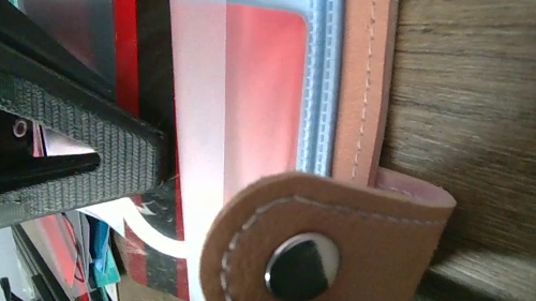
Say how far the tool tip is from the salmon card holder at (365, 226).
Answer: 40 mm.
